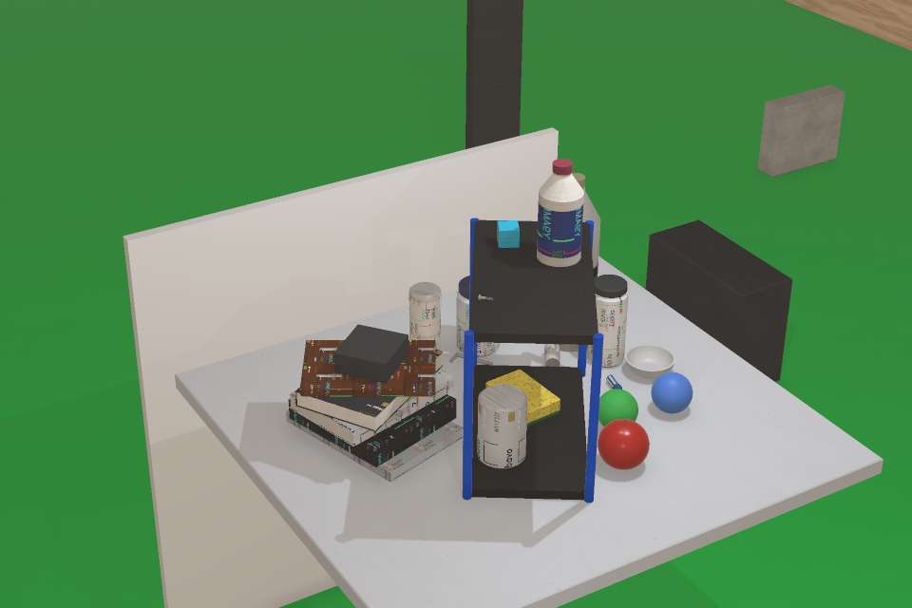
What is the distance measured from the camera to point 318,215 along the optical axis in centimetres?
288.2

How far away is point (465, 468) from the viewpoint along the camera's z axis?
2379 millimetres

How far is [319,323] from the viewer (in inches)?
117.80

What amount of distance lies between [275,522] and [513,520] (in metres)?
0.908

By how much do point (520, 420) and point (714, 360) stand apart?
1.592 feet

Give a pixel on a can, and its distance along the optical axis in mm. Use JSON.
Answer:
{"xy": [502, 426], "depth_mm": 2404}

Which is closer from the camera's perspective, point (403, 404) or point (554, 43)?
point (403, 404)

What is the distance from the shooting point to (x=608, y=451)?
96.09 inches

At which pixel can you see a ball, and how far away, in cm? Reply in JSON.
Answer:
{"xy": [672, 392], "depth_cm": 256.5}

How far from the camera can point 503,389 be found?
96.00 inches

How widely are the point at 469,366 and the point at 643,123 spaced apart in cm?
316.1

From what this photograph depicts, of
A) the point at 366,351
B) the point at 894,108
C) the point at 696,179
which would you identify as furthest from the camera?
the point at 894,108

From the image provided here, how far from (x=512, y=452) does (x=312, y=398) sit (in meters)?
0.314

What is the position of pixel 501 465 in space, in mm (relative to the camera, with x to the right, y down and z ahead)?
(68, 243, 2440)

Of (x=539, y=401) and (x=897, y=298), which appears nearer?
(x=539, y=401)

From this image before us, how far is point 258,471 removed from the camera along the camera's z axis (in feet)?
8.087

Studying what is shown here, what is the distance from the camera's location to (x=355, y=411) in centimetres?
241.8

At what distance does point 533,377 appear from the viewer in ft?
8.750

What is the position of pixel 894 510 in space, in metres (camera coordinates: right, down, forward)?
(0.963, 0.454, 3.547)
